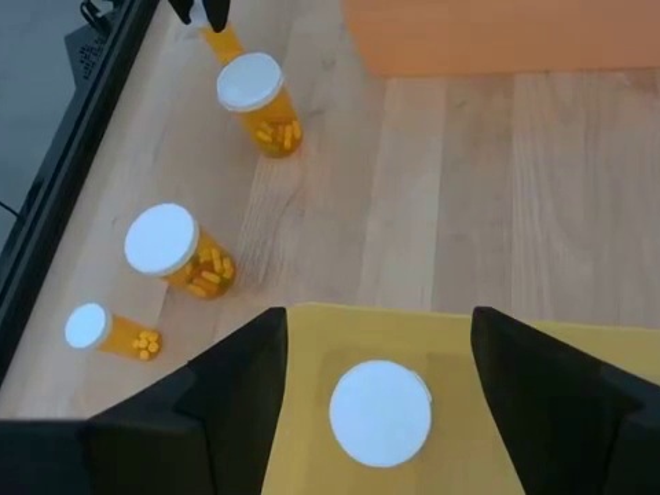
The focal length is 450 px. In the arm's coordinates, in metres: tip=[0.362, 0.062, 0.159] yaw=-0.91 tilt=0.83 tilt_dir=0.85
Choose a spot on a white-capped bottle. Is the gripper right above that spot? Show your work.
White-capped bottle: at (381, 410)
Going straight down, the gripper lands at: (411, 391)
Gap right in the picture ≈ -0.014 m
Gap up in the picture ≈ -0.008 m
Picture right, in the arm's axes = (cos(yaw), sin(yaw)) = (cos(-0.91), sin(-0.91)) = (0.614, -0.790)
Picture up, in the arm's axes = (-sin(yaw), cos(yaw)) = (0.790, 0.614)
Move = gap right × picture right + gap up × picture up = -0.014 × (0.614, -0.790) + (-0.008) × (0.790, 0.614) = (-0.015, 0.006) m
Target = tip + move = (0.362, 0.062) + (-0.015, 0.006) = (0.347, 0.068) m
Distance to move = √((-0.015)² + 0.006²) = 0.016 m
Lined up (within 0.02 m)? 0.016 < 0.02, so yes
